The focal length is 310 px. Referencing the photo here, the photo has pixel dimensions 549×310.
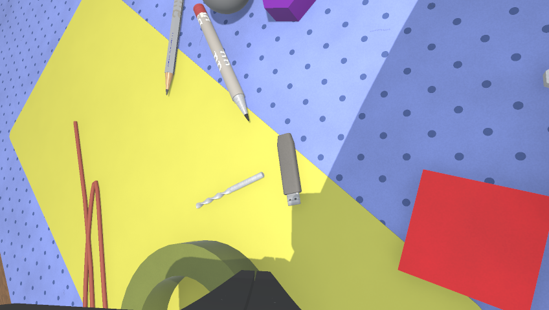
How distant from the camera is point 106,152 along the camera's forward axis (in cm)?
29.2

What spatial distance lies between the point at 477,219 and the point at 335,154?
0.255 feet

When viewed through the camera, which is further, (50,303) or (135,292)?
(50,303)

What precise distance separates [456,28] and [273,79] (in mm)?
110

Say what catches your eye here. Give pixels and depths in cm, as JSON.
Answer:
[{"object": "pen", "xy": [221, 59], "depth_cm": 22.9}, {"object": "tile", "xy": [477, 239], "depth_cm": 14.0}, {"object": "plug", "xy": [289, 168], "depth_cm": 19.1}, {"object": "pencil", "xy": [173, 42], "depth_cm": 26.1}]

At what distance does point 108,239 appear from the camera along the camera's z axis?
0.271 metres

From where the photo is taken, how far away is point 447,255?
0.473ft

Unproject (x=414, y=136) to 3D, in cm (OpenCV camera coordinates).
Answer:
(7.5, -1.0, 16.6)

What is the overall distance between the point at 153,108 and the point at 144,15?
101 mm

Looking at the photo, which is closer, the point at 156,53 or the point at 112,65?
the point at 156,53

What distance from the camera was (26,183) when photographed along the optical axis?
35.6 cm

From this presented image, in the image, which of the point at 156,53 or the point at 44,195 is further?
the point at 44,195

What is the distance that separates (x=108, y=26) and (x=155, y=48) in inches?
3.41

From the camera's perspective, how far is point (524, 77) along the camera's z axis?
0.147 metres

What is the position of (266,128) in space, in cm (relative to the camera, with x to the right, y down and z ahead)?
(-0.5, -1.8, 21.1)

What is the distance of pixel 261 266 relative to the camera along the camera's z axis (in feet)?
0.644

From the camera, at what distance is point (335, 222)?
0.178 m

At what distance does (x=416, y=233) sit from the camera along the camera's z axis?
15.2 cm
